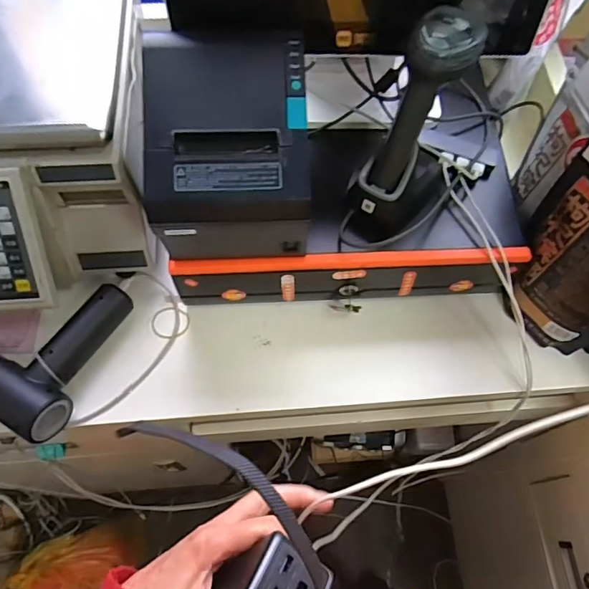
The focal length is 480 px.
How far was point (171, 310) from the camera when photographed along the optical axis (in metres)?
0.602

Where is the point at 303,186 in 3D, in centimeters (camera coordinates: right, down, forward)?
(0.9, -9.4, 44.0)

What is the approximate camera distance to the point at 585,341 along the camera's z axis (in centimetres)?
55.0

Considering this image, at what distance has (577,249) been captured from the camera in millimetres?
489

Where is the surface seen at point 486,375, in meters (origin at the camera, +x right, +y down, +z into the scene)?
(0.240, 0.102, 0.580)

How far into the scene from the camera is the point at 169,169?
435mm

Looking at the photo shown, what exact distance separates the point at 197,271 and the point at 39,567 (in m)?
0.855

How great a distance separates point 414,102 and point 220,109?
179 mm

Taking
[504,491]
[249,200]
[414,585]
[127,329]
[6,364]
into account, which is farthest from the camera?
[414,585]

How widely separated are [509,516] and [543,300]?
1.599ft

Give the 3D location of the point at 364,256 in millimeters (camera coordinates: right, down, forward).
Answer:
(78, -40, 536)

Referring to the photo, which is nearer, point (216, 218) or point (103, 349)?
point (216, 218)

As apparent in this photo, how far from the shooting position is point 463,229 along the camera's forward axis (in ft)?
1.817

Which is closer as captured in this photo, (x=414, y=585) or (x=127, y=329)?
(x=127, y=329)

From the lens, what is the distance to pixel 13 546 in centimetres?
106.1

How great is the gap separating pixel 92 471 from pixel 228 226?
72.0 centimetres

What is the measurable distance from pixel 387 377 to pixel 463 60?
0.356 metres

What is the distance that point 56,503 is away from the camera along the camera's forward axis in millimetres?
1145

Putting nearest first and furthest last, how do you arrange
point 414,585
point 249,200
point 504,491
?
1. point 249,200
2. point 504,491
3. point 414,585

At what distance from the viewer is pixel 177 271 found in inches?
20.66

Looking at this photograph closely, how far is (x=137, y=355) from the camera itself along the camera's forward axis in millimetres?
572

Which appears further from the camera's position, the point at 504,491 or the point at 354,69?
the point at 504,491

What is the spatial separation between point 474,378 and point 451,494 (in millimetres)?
773
